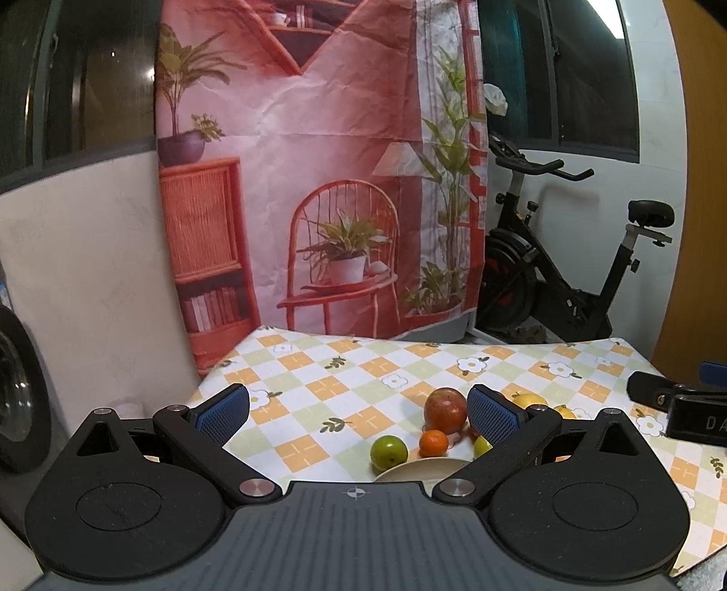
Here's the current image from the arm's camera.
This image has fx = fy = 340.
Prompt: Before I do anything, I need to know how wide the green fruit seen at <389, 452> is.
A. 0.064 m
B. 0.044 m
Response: B

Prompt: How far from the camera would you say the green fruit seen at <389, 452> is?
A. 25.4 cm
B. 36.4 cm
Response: B

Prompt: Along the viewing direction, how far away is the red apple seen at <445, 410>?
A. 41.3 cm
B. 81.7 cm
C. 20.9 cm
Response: A

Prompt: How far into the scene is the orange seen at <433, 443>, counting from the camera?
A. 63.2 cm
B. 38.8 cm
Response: B

